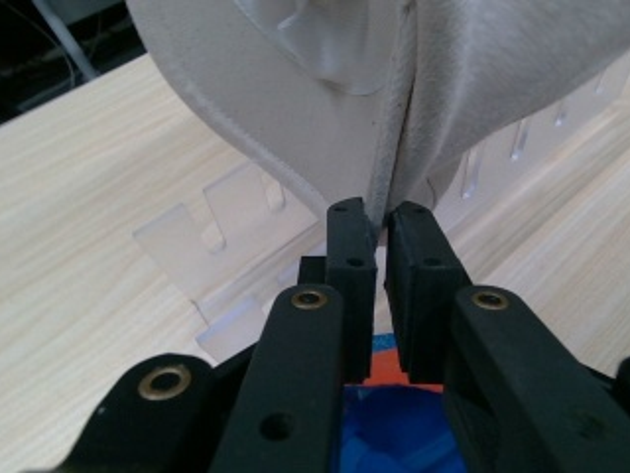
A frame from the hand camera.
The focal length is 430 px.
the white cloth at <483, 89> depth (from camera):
9.8 cm
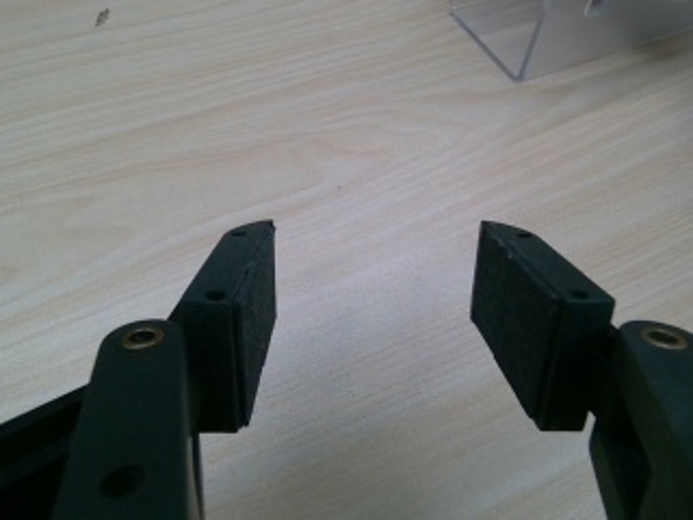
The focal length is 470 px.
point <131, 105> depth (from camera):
21.3 cm
